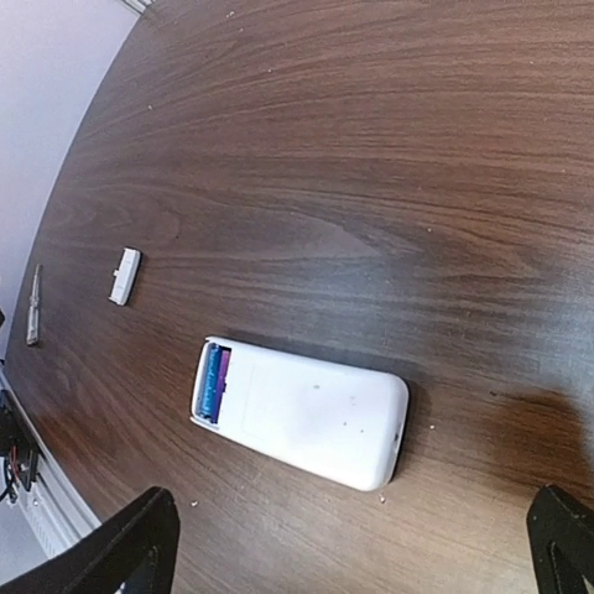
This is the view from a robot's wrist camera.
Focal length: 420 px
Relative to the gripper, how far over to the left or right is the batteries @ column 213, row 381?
8.1 centimetres left
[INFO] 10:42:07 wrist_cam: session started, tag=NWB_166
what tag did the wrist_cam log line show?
The tag in the log line is NWB_166.
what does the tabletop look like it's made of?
It looks like wood or a wood-grain laminate.
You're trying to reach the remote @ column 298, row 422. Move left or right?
left
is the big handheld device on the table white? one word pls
Yes
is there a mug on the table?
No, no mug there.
